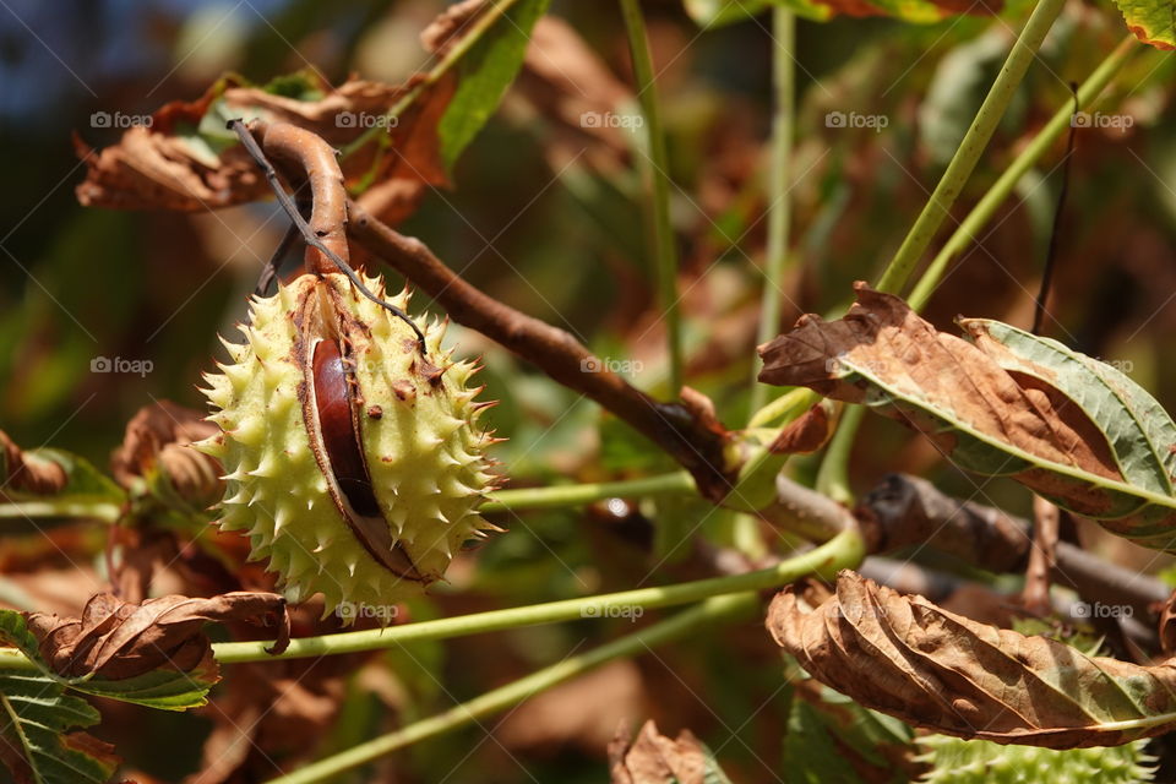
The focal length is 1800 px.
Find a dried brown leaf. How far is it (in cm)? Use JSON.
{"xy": [934, 381], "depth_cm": 27.6}
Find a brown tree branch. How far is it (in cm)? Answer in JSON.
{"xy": [553, 355], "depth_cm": 31.1}
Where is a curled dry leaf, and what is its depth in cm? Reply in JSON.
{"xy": [226, 169], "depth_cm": 34.6}
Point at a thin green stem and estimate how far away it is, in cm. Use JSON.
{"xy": [556, 609], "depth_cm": 29.8}
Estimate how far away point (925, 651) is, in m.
0.27
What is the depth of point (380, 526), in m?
0.29
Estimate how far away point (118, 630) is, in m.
0.28
